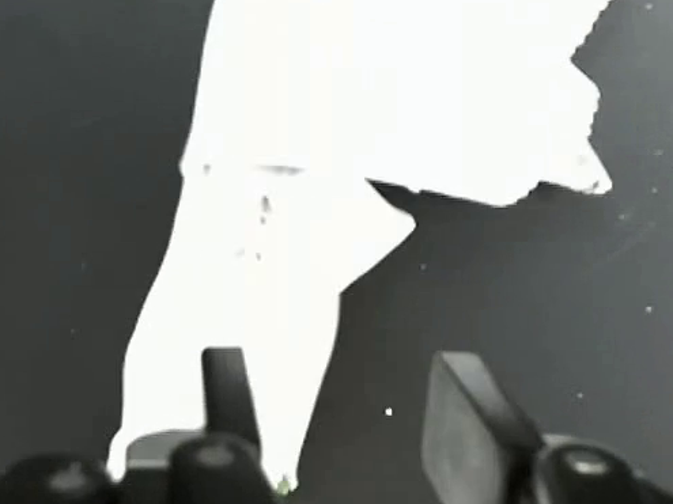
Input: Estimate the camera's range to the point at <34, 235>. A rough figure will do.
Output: 315 millimeters
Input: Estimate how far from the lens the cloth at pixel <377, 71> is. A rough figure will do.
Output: 301 millimeters
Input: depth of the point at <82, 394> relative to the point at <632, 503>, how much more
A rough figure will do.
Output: 200 millimeters
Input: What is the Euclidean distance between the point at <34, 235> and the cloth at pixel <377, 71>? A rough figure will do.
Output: 120 millimeters
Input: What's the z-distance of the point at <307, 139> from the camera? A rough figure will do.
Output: 304 millimeters
